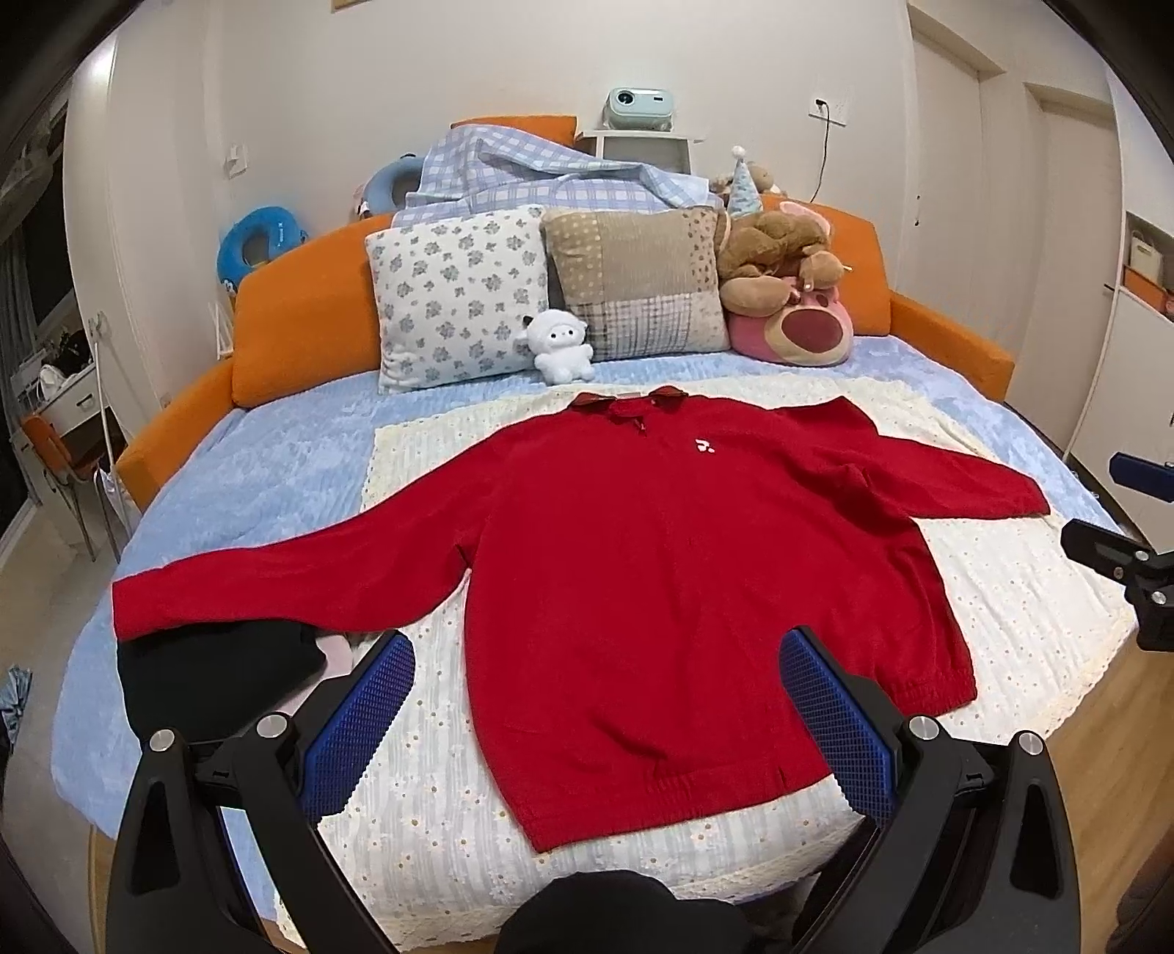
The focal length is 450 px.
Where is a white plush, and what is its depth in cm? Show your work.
Pixel: (562, 346)
Endpoints: (532, 353), (585, 340)
Span in pixels = sqrt((585 - 532)**2 + (353 - 340)**2) = 55 px
Physical span ~ 11.6 cm
Depth = focal length * physical span / span in pixels = 450 * 11.6 / 55 = 94.9 cm
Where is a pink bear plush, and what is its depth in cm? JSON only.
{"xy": [800, 331], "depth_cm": 94.3}
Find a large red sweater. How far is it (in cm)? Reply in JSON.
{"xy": [661, 573], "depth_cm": 47.4}
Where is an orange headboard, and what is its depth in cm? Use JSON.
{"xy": [309, 316], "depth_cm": 92.1}
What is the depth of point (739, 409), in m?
0.71
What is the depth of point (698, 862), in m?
0.26
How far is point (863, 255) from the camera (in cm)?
104.6
